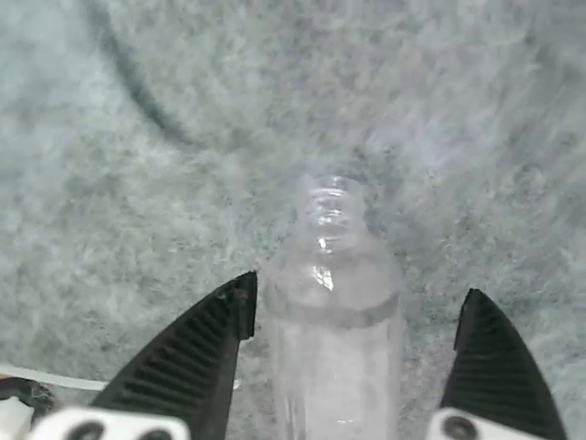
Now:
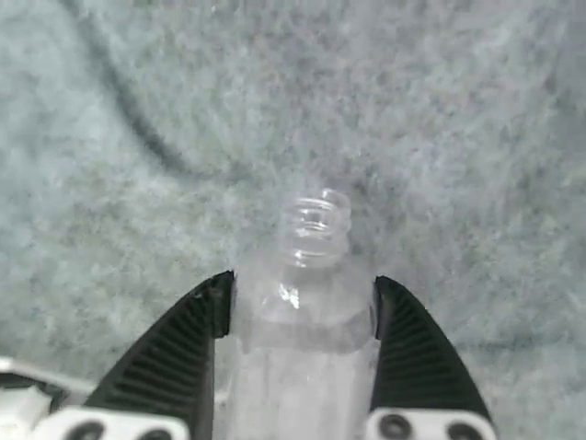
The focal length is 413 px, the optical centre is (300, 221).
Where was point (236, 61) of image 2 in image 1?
[236, 25]
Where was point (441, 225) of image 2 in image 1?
[437, 188]
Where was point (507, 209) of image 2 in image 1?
[498, 166]
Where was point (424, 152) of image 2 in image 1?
[418, 111]
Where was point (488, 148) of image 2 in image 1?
[478, 105]
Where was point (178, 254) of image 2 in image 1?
[176, 232]
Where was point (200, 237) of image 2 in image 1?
[198, 211]
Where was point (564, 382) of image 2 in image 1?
[565, 348]
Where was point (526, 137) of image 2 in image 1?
[512, 93]
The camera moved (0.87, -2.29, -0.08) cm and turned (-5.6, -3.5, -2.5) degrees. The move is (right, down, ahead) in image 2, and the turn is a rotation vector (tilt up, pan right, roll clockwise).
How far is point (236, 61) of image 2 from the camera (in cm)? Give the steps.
Match in image 1: (236, 25)
Lens distortion: small
Without the rotation = (236, 25) rotated by (5.6, 3.5, 2.5) degrees = (269, -28)
Parallax in y = -28 - 61 = -89 px
Pixels from centre = -28 - 221 = -249 px
Depth = (focal length * move down - pixels from centre * move ahead) / parallax = (413 * (-2.29) - (-249) * (-0.08)) / (-89) = (-945.77 - 19.92) / (-89) = -965.69 / (-89) = 10.9 cm
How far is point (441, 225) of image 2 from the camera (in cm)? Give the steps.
Match in image 1: (437, 188)
Lens distortion: small
Without the rotation = (437, 188) rotated by (5.6, 3.5, 2.5) degrees = (470, 153)
Parallax in y = 153 - 225 = -72 px
Pixels from centre = 153 - 221 = -68 px
Depth = (focal length * move down - pixels from centre * move ahead) / parallax = (413 * (-2.29) - (-68) * (-0.08)) / (-72) = (-945.77 - 5.44) / (-72) = -951.21 / (-72) = 13.2 cm
